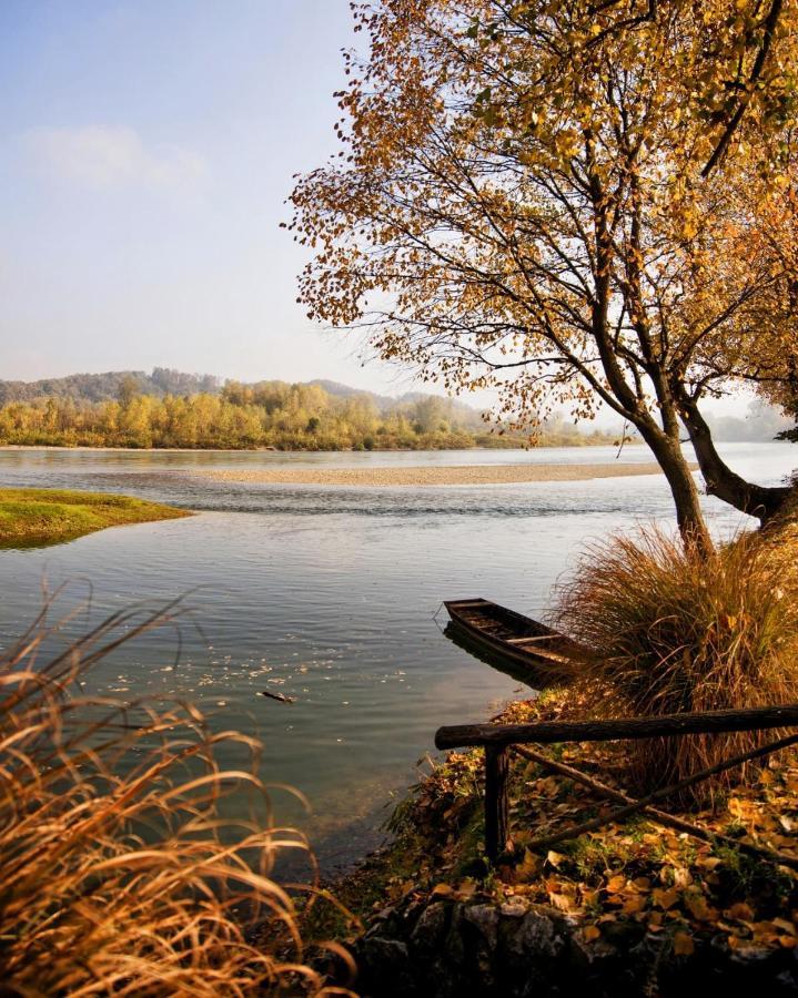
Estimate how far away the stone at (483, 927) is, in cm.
507.0
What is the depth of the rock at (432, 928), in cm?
530.9
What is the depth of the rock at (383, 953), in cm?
537.1
